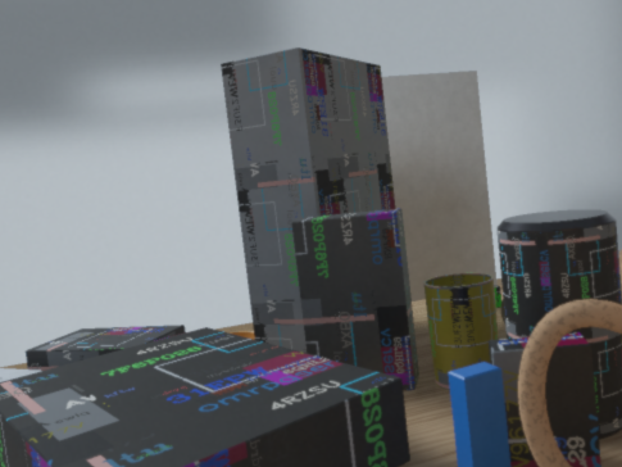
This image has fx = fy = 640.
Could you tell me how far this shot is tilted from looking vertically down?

85°

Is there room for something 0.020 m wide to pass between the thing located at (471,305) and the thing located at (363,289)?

no

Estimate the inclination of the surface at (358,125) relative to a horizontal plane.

90°

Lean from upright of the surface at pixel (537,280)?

0°

